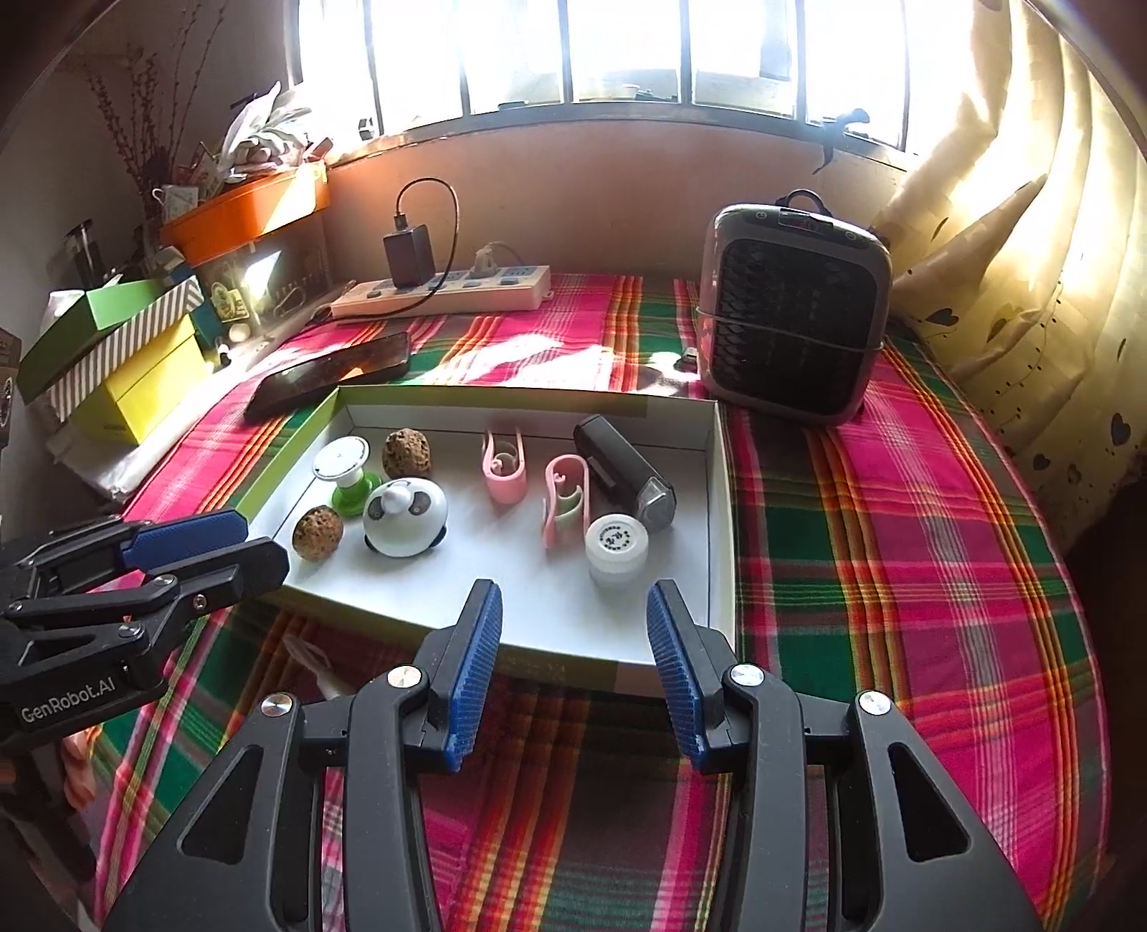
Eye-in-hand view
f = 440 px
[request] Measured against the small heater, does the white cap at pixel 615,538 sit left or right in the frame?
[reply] left
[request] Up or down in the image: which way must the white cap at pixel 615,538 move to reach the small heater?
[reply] up
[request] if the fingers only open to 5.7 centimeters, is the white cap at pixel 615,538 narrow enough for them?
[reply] yes
